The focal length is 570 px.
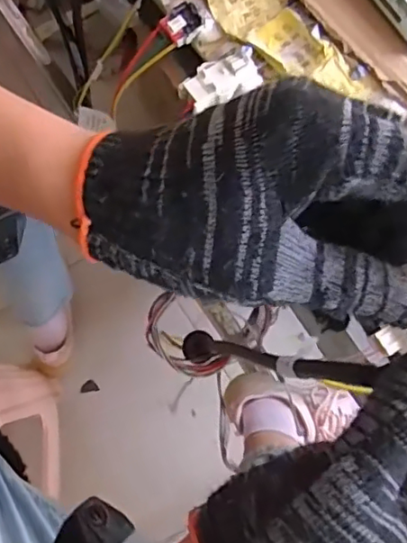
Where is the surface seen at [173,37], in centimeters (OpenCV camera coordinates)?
(-2.0, -15.1, 36.6)

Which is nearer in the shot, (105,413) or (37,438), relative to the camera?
(37,438)

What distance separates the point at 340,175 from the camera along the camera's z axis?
179 mm

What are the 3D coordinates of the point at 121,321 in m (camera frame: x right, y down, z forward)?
(-0.159, 0.095, 1.084)

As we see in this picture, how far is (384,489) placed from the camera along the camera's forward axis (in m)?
0.198

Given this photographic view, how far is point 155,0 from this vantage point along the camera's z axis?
37.9 centimetres

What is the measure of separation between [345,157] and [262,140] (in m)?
0.025

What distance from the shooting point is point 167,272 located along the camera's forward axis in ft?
0.656

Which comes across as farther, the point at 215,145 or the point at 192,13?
the point at 192,13

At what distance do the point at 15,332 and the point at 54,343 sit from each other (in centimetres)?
15.8

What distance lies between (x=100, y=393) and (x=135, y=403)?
7.1cm

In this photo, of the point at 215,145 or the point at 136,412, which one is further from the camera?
the point at 136,412

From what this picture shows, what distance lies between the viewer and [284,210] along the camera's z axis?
190 millimetres

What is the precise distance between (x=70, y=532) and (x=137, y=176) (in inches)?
7.44

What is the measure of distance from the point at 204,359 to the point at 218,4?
0.300 meters

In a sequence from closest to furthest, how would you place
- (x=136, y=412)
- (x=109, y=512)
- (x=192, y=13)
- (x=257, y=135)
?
(x=257, y=135) → (x=109, y=512) → (x=192, y=13) → (x=136, y=412)

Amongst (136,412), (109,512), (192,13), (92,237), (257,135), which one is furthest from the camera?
(136,412)

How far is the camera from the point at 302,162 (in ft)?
0.587

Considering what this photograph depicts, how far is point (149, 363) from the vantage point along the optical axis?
1.072 m

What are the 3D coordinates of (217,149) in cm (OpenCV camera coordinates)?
(0.4, -4.0, 18.6)

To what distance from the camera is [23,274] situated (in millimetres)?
894

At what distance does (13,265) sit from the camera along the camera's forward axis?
2.912 feet

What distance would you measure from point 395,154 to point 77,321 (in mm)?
963
